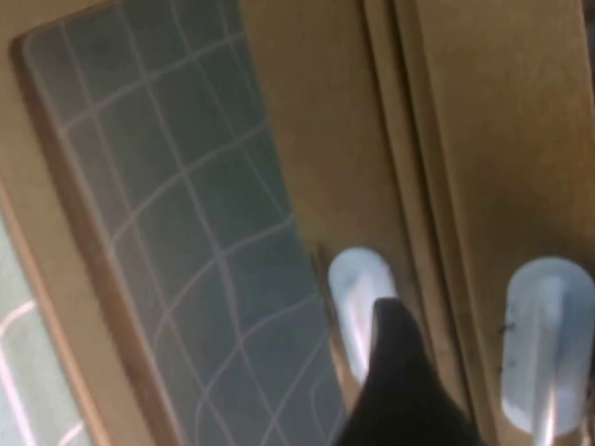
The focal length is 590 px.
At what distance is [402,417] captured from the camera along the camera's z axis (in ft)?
0.225

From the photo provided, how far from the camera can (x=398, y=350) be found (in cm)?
9.0

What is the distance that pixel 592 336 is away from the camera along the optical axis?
0.117 metres

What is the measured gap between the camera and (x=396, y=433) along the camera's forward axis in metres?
0.064

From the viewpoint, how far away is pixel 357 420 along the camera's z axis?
7.0cm

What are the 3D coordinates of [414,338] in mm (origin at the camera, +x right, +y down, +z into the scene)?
(19, 18, 95)

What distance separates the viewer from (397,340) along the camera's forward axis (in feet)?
0.307

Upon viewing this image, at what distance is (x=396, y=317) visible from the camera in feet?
0.344

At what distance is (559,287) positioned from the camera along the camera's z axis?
0.377 ft

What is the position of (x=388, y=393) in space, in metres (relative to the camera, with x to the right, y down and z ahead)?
(0.012, 0.022, 0.076)

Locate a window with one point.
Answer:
[175, 199]
